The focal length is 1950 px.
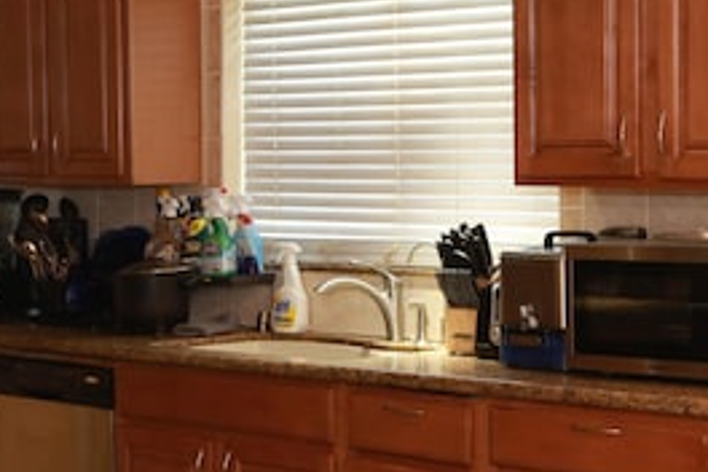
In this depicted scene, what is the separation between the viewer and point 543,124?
4.94m

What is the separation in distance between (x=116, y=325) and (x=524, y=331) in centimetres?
162

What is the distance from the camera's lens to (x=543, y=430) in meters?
4.61

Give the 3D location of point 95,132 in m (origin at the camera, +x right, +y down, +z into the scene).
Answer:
(-0.82, -0.33, 6.18)

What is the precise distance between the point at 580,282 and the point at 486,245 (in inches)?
22.2

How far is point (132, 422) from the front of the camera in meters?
5.63

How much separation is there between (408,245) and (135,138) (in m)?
0.96

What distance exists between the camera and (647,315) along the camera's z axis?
15.3 ft

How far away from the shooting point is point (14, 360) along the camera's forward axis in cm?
599

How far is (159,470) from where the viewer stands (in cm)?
557

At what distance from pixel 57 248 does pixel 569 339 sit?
2.22 m

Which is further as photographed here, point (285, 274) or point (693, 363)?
point (285, 274)

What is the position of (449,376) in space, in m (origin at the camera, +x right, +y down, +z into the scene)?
(0.23, 0.35, 4.81)

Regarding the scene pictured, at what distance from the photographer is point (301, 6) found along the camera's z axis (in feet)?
20.0

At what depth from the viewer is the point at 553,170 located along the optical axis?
4.94 meters

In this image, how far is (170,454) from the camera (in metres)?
5.53

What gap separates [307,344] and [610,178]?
135cm

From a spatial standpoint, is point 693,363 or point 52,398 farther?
point 52,398

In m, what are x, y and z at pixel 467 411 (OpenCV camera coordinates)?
(0.28, 0.43, 4.76)

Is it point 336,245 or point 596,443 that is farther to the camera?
point 336,245

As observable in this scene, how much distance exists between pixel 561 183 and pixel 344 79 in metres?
1.22
